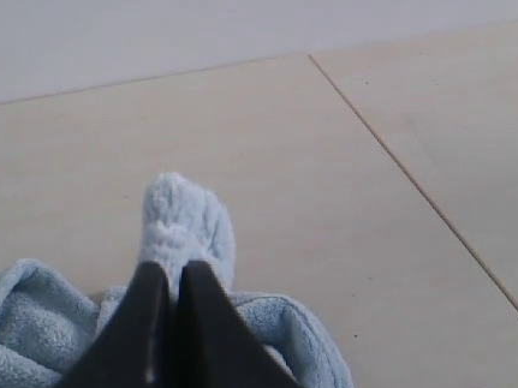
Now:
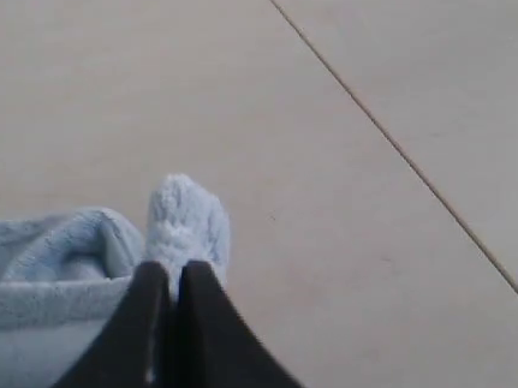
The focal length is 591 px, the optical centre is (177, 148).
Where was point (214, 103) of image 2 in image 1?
[289, 202]
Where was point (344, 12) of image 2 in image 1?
[422, 119]
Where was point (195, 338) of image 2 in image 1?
on the gripper
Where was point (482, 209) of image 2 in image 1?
out of view
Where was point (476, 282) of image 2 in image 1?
out of view
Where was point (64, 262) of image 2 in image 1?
hidden
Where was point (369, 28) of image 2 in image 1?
[448, 136]
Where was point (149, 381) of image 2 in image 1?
on the gripper
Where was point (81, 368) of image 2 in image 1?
on the gripper
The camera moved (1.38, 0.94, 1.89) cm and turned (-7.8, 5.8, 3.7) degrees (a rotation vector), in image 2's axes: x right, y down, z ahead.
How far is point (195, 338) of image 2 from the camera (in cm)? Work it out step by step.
Match in image 1: it moves with the camera, so can't triangulate
Depth by eye ≈ 8.8 cm
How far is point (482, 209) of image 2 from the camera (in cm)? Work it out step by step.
Match in image 1: out of view, so can't triangulate
Depth by eye ≈ 42.8 cm
